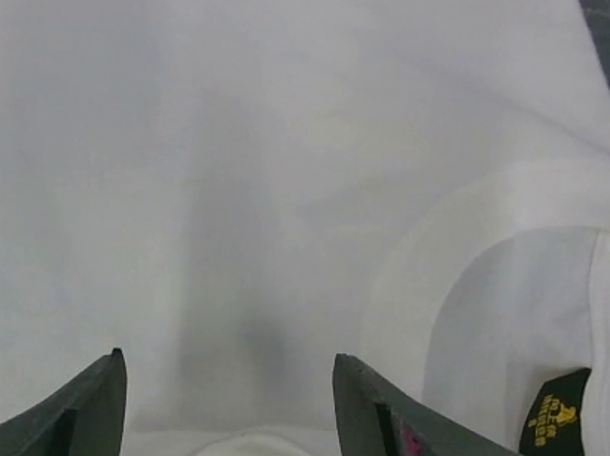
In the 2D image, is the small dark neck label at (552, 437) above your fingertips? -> Nope
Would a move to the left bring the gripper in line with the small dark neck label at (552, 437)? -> Nope
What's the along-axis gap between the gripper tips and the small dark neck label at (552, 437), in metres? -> 0.021 m
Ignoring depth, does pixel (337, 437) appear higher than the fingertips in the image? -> Nope
